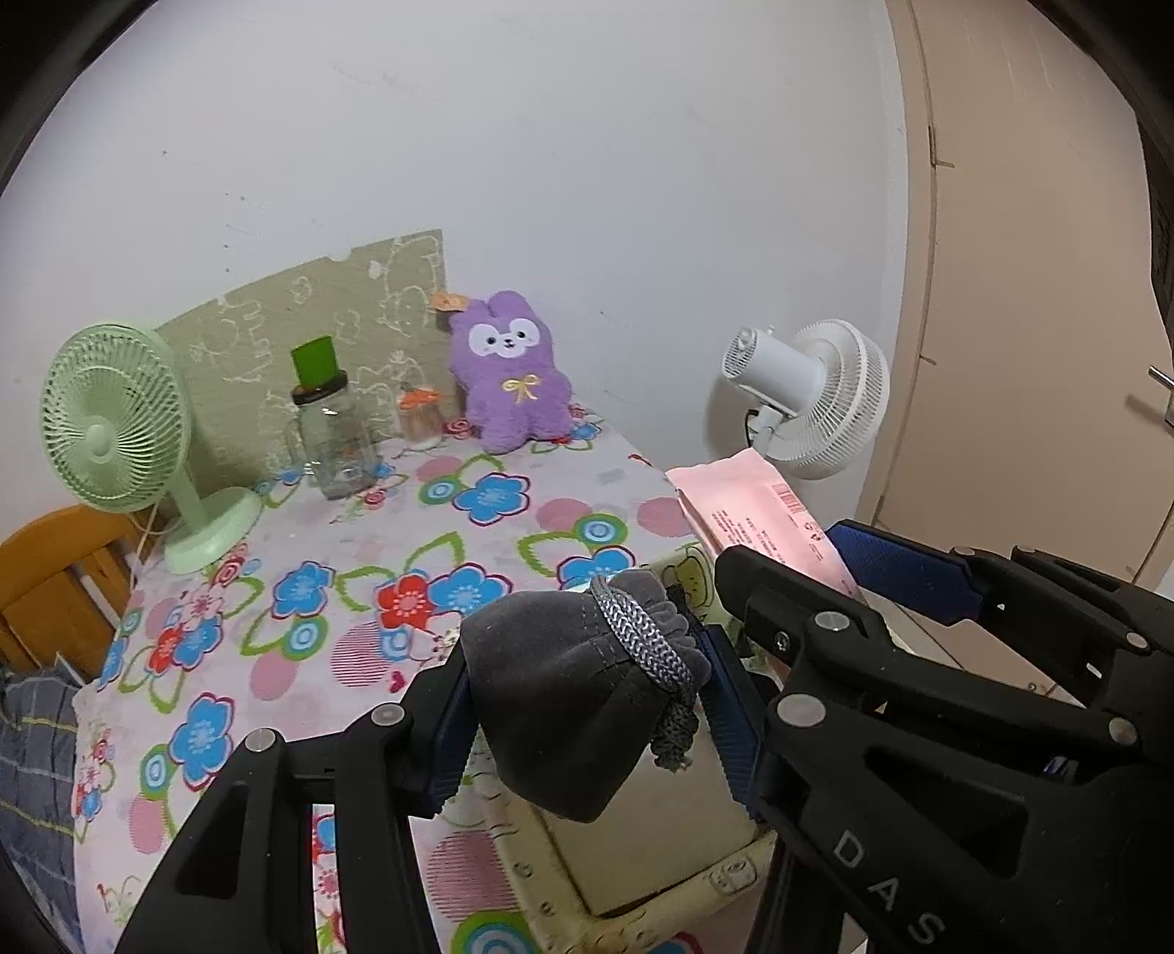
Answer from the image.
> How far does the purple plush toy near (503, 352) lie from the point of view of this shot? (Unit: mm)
517 mm.
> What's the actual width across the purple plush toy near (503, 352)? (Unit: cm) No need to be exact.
12 cm.
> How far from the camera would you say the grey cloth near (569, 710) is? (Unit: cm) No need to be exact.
9 cm.
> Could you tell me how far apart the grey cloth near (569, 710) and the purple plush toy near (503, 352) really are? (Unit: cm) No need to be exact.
50 cm.
